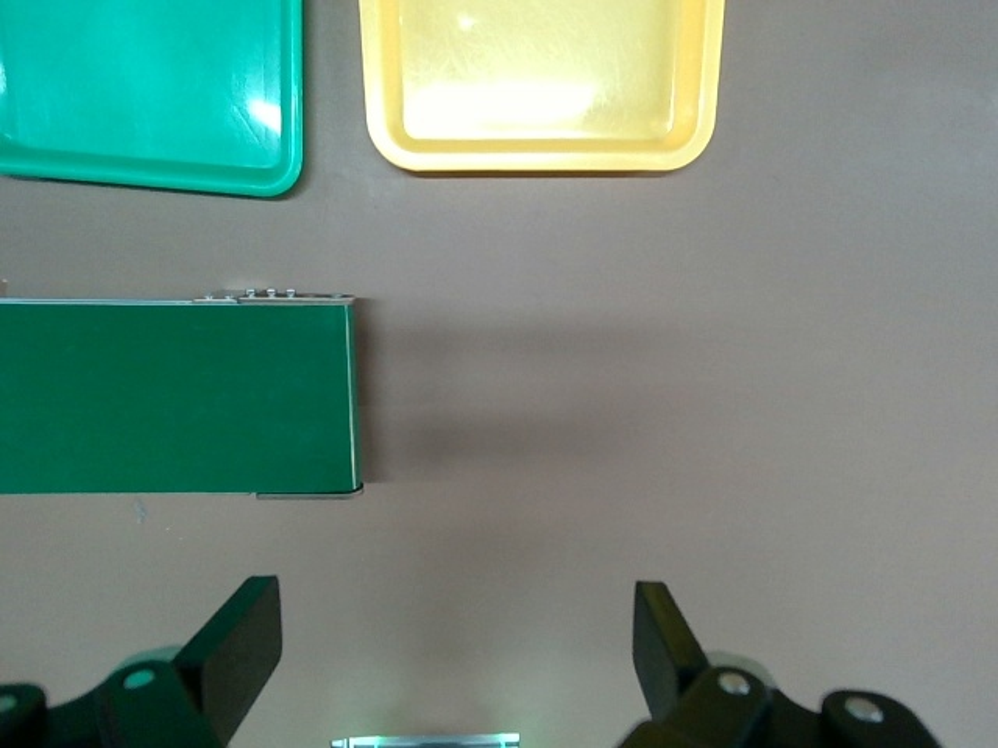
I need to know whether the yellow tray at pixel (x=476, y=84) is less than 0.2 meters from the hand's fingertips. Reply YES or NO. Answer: NO
